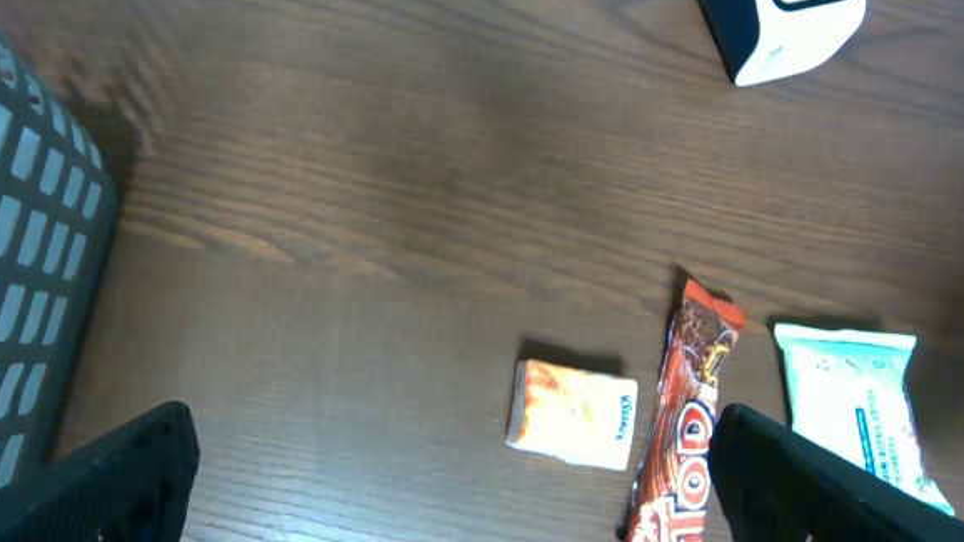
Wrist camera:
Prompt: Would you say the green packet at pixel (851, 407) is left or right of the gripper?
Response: right

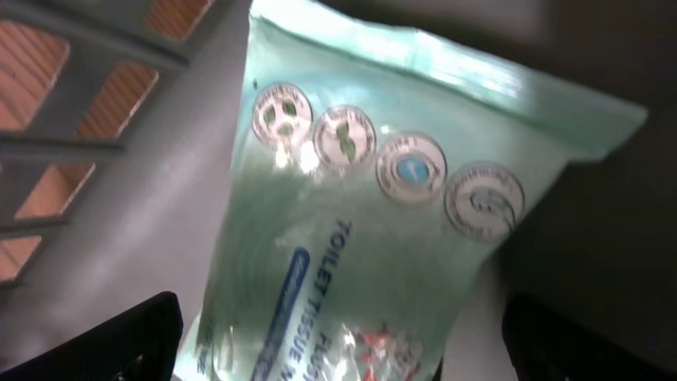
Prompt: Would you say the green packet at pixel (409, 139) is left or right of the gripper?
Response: right

